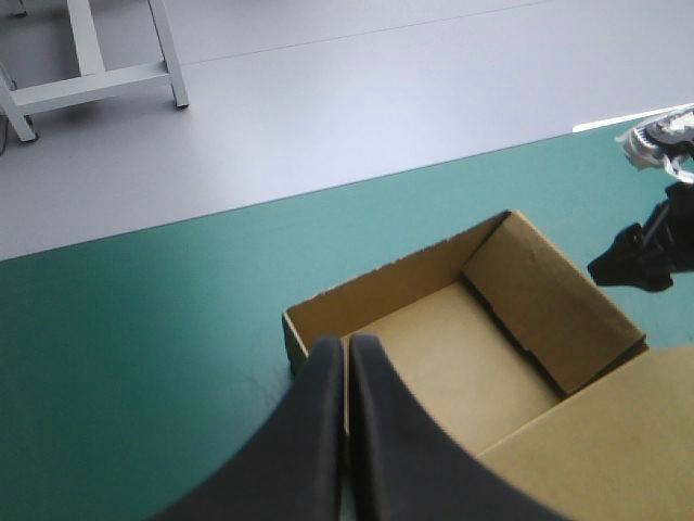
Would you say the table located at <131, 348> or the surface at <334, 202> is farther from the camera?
surface at <334, 202>

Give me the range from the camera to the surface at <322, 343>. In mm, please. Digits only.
111

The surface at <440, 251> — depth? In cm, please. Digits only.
56.0

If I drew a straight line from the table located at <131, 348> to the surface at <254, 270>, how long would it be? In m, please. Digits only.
0.162

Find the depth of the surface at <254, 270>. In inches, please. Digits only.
26.1

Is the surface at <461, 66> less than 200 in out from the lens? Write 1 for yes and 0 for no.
1

